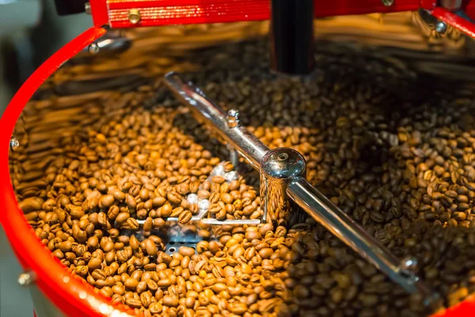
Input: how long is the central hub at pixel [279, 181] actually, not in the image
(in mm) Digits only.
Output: 57
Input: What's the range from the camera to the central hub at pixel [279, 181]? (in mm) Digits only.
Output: 665
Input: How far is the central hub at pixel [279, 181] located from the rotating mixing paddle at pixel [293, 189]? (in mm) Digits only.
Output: 14
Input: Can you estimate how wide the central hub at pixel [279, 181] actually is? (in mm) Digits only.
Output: 33
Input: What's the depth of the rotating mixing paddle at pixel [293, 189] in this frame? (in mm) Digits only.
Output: 658
